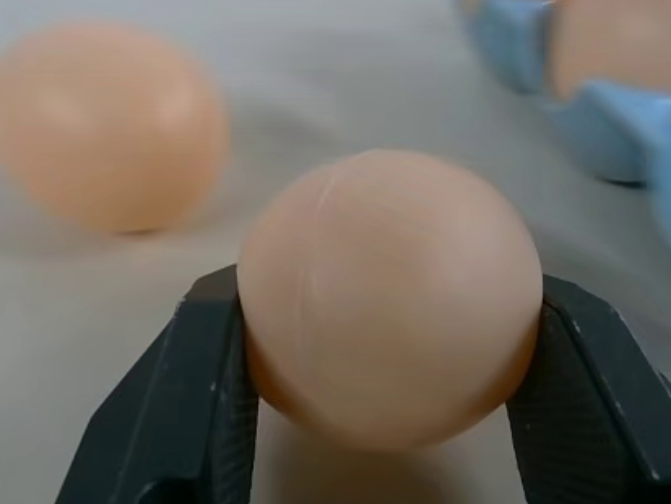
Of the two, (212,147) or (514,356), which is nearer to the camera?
(514,356)

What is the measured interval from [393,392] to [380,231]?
19 millimetres

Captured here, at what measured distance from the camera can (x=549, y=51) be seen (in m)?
0.163

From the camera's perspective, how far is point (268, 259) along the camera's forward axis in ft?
0.261

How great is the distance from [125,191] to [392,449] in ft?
0.244

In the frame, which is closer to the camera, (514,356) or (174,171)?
(514,356)

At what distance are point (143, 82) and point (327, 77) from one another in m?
0.078

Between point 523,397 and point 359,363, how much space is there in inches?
1.03

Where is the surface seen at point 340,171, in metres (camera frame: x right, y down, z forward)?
(0.001, -0.010, 0.084)

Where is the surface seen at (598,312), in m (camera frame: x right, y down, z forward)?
(0.032, 0.007, 0.077)

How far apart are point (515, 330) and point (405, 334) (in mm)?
15

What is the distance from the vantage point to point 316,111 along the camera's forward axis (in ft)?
0.562

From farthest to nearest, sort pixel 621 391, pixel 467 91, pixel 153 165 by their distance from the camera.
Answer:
pixel 467 91
pixel 153 165
pixel 621 391

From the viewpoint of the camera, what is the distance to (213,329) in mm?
73

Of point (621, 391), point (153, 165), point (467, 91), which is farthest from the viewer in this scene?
point (467, 91)

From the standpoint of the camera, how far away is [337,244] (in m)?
0.076

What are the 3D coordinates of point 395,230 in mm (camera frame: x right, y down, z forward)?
(7, -3, 77)

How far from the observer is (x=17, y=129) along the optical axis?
0.122 m

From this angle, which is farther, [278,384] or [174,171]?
[174,171]

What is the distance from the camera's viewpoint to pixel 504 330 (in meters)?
0.077

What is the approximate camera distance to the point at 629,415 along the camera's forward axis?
0.063 meters

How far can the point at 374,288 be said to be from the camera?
0.074 m
